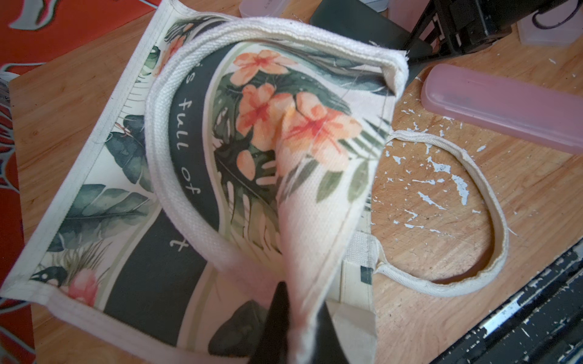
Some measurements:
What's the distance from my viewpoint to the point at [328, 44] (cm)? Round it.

13cm

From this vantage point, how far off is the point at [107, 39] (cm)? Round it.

41cm

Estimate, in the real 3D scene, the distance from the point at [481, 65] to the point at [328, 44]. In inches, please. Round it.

14in

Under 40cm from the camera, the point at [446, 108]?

yes

